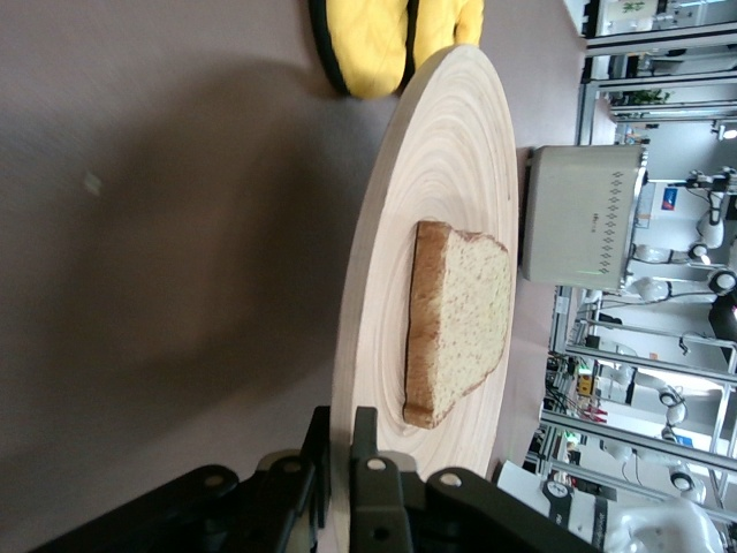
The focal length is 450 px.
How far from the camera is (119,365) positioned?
16.8cm

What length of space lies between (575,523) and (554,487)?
7.4cm

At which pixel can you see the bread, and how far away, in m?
[457, 317], 0.249 m

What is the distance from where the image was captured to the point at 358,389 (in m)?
0.141

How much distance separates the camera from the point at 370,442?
0.135m

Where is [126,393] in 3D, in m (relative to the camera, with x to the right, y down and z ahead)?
(-0.095, 0.043, 0.172)

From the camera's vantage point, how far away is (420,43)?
11.98 inches

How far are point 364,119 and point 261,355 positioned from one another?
0.169 meters

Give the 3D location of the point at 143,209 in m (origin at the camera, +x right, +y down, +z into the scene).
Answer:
(-0.087, -0.028, 0.169)

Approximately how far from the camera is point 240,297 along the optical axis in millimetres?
219

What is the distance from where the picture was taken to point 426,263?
22.9cm

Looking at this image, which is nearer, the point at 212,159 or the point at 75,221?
the point at 75,221

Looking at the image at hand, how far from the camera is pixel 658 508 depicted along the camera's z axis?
0.847 m

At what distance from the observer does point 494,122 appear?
271mm

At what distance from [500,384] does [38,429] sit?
31.1cm

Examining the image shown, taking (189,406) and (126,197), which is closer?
(126,197)

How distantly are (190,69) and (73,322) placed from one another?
0.107m

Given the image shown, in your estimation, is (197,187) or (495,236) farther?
(495,236)
